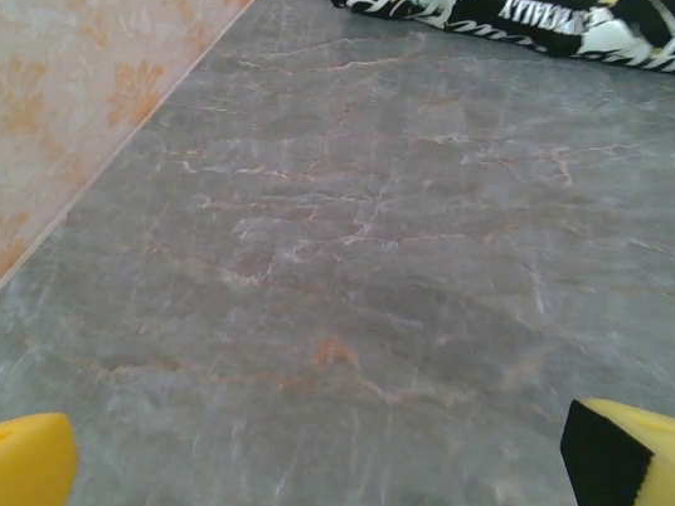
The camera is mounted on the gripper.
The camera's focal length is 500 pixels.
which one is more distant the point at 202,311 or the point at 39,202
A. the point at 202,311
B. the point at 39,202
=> B
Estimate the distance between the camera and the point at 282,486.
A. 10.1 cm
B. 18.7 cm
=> B
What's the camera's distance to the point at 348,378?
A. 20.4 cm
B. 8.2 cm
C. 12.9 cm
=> A
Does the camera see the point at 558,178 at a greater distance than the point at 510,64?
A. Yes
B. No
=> B
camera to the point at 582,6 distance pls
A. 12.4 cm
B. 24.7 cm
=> B
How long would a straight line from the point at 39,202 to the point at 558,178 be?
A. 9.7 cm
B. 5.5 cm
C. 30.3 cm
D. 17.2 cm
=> C
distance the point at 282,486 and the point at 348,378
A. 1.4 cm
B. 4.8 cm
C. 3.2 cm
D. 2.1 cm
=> B
